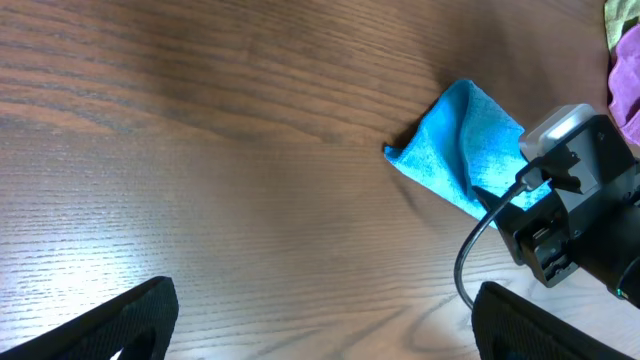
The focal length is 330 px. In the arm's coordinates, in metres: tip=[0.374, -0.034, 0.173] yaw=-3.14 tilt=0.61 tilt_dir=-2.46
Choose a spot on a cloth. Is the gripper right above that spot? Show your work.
Cloth: at (461, 154)
Going straight down, the gripper lands at: (210, 203)
Offset right in the image ≈ 0.261 m
Offset up in the image ≈ 0.040 m
Image right, in the arm's axes = (cos(yaw), sin(yaw)) = (cos(-3.14), sin(-3.14)) = (-1.000, -0.002)
Image up, in the arm's axes = (-sin(yaw), cos(yaw)) = (0.002, -1.000)
Move = offset right × image right + offset up × image up = 0.261 × (-1.000, -0.002) + 0.040 × (0.002, -1.000) = (-0.261, -0.041) m
Goal = tip + move = (0.374, -0.034) + (-0.261, -0.041) = (0.113, -0.075) m
Length of the move = √((-0.261)² + (-0.041)²) = 0.264 m
Lined up (within 0.02 m)? 0.264 ≥ 0.02, so no
